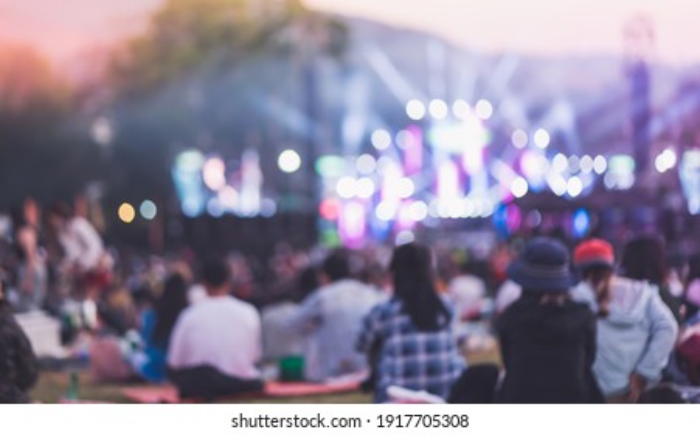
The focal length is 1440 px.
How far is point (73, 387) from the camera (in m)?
8.602
